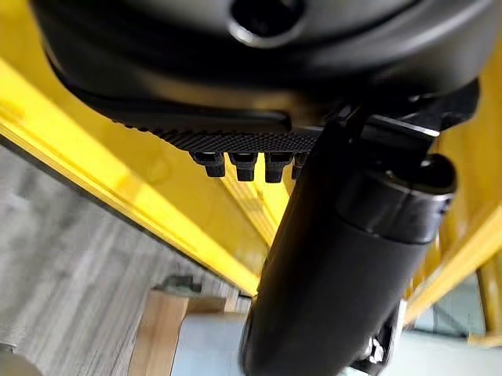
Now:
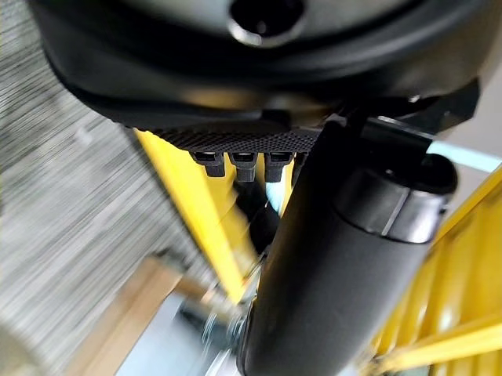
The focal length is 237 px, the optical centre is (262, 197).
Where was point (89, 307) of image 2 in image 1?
[112, 364]
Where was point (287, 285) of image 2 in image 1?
on the gripper
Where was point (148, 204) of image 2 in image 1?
[126, 243]
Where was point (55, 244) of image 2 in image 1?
[45, 318]
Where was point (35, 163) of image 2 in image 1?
out of view
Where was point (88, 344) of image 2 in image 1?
out of view
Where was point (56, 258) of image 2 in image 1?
[53, 330]
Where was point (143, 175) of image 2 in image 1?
[106, 217]
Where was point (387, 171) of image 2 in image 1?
on the gripper
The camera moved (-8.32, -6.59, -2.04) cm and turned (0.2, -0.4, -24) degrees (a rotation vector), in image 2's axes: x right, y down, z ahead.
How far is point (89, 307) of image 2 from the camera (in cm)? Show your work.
Same point in image 1: (112, 364)
Lens distortion: small
Corrected for the turn = (112, 364) rotated by (-0.2, 0.4, 24) degrees = (59, 289)
Parallax in x = 59 - 89 = -30 px
Pixels from centre = 59 - 262 = -203 px
Depth = (focal length * move right - pixels from centre * move ahead) / parallax = (237 * (-8.32) - (-203) * (-2.04)) / (-30) = (-1971.84 - 414.12) / (-30) = -2385.96 / (-30) = 79.5 cm
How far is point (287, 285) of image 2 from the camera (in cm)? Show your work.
Same point in image 1: it moves with the camera, so can't triangulate
Depth ~ 7.0 cm
